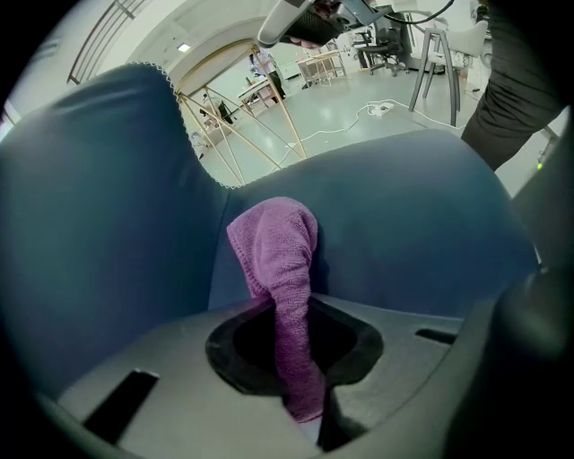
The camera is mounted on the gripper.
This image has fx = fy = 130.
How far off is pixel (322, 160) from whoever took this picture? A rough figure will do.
About 6 inches
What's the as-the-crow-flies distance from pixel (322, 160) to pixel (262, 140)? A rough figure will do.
About 55 inches
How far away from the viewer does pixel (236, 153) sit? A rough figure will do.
About 55 inches
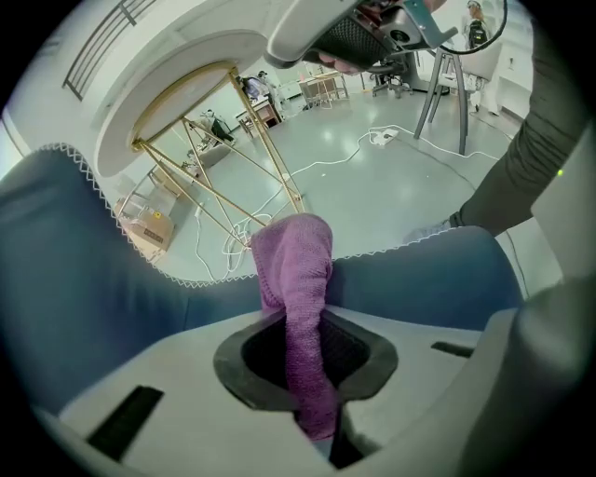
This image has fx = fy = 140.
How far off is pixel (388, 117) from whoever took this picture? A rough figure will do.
About 37 inches
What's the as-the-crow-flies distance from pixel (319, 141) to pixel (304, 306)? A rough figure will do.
About 52 inches
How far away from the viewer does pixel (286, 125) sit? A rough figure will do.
About 66 inches
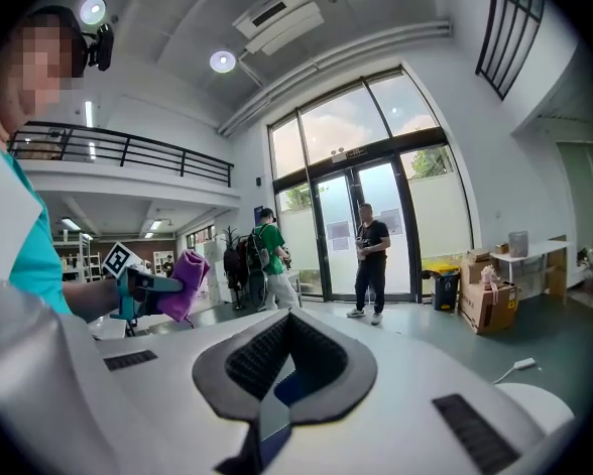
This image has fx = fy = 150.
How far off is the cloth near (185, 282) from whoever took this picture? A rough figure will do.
About 11 inches
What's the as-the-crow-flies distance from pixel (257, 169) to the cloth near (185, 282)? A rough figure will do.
About 144 inches
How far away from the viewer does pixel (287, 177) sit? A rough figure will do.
About 129 inches
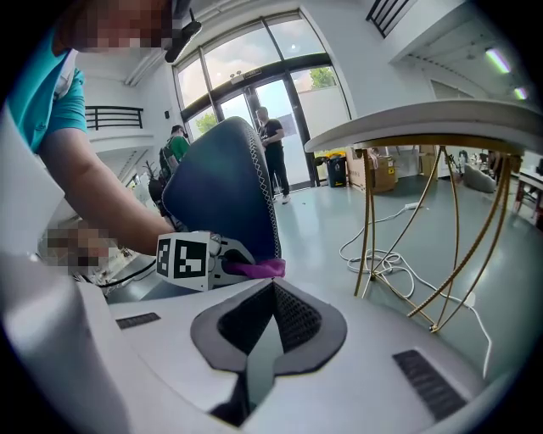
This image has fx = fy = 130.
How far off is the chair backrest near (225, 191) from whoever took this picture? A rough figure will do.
About 12 inches
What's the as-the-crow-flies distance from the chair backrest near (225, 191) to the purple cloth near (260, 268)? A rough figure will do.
About 8 inches
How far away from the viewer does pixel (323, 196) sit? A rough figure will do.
About 76 inches
